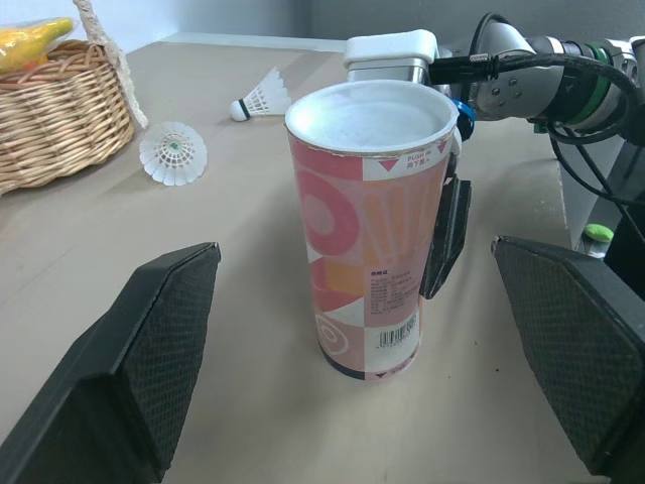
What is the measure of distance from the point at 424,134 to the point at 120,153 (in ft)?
1.366

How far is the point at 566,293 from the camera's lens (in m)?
0.072

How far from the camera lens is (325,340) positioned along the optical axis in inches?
8.54

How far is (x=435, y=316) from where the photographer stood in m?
0.255

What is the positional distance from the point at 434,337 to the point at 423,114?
14.0 centimetres

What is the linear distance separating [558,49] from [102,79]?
1.309ft

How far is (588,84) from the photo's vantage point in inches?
10.78

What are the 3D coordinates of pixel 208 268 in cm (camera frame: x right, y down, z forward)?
(-2.8, 0.7, 9.4)

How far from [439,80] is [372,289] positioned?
0.425 feet

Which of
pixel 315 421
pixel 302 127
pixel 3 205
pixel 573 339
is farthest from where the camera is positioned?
pixel 3 205

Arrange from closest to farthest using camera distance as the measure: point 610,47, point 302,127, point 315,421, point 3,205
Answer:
point 302,127 → point 315,421 → point 610,47 → point 3,205

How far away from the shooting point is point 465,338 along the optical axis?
0.787 ft

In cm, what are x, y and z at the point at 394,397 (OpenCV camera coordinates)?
(3.8, 8.4, 21.2)

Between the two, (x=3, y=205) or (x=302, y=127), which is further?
(x=3, y=205)

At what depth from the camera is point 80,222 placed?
1.180ft

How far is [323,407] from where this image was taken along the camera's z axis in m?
0.209

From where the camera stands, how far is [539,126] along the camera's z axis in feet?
1.049

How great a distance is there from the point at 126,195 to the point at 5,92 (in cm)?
12.4

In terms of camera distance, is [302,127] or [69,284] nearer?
[302,127]

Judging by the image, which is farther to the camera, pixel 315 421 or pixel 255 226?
pixel 255 226

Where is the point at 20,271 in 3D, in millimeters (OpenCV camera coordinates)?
(-241, 25, 310)

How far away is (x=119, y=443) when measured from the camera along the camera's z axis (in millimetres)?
60

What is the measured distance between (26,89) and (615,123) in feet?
1.573
